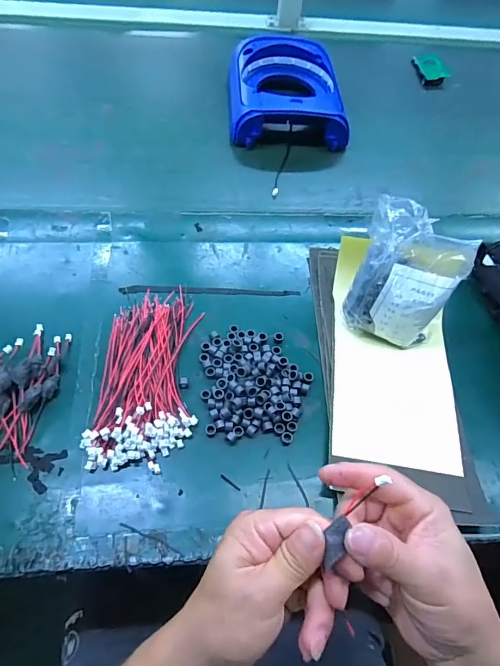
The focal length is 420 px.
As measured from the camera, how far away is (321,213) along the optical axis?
0.57 metres

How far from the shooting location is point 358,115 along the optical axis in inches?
27.79

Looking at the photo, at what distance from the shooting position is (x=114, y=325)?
0.44 meters

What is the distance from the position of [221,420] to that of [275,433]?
52 mm

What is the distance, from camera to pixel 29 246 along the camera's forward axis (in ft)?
1.60

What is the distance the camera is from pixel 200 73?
2.734ft

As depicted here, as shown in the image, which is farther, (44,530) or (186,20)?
(186,20)

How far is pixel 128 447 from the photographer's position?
1.188ft

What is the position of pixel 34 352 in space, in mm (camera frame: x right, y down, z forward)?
(-207, 19, 400)

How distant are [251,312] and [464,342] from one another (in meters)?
0.23

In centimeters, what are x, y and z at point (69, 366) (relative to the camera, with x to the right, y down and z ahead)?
(-17.7, 3.3, 41.2)

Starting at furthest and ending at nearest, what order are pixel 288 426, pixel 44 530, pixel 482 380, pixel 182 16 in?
pixel 182 16, pixel 482 380, pixel 288 426, pixel 44 530

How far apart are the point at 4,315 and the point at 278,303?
0.29m

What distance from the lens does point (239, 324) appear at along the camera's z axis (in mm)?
459

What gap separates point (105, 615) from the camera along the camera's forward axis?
0.43 metres

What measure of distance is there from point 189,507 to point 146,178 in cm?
42.8

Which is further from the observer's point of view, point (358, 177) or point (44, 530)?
point (358, 177)

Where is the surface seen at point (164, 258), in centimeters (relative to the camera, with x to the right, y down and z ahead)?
(-10.1, -8.6, 49.6)

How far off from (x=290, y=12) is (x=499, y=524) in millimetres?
866

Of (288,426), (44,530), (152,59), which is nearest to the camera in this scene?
(44,530)

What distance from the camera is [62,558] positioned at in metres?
0.32

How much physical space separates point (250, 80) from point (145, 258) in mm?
360
